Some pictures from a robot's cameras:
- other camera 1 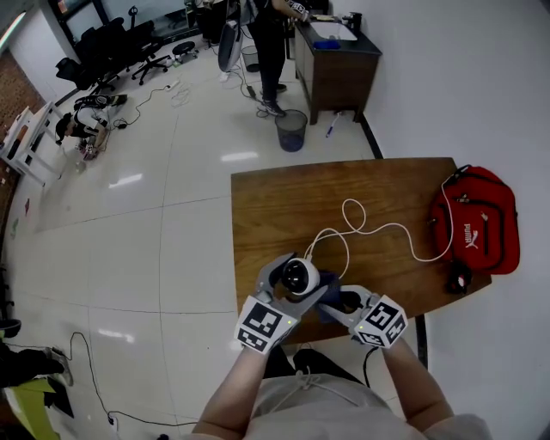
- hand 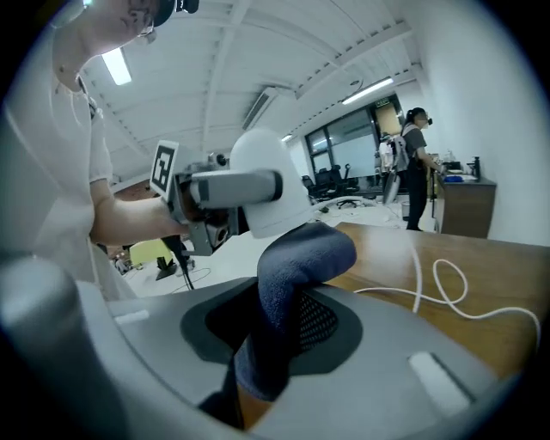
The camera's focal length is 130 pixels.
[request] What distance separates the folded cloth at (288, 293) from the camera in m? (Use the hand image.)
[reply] 0.08
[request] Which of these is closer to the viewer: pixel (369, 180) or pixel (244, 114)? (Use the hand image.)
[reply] pixel (244, 114)
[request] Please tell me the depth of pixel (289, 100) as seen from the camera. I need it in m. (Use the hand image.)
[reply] 2.22
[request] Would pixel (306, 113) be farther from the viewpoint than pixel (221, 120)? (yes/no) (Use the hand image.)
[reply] yes
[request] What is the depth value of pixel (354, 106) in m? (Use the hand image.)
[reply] 2.70
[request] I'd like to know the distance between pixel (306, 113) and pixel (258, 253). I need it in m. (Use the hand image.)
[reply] 4.02
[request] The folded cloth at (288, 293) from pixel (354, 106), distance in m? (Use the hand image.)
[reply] 4.68
